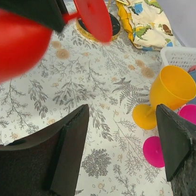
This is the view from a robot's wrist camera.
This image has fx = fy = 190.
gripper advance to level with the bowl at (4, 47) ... 64 mm.
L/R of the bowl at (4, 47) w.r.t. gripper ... Left.
